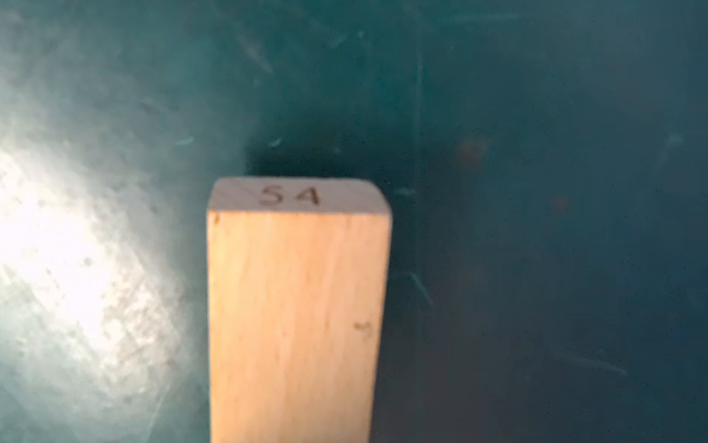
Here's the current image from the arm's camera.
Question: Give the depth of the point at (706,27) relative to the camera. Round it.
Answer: 4 inches

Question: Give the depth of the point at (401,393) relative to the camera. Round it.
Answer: 4 inches

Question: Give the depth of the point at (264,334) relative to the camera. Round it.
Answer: 3 inches

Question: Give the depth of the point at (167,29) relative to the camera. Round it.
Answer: 3 inches

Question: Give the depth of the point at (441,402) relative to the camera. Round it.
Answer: 4 inches

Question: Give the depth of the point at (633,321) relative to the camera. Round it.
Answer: 4 inches

